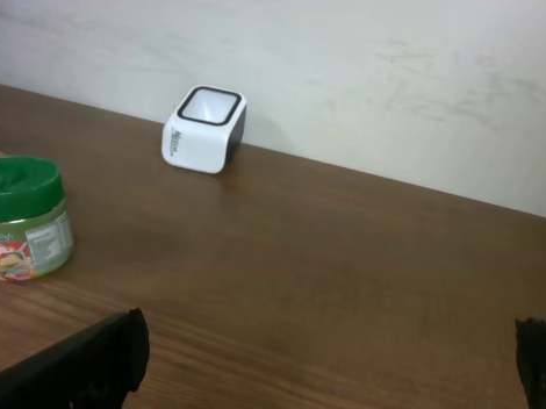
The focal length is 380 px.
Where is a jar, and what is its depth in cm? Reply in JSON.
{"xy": [11, 203], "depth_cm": 27.4}
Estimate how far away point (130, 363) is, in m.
0.09
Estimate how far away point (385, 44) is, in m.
0.55
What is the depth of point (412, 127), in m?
0.59
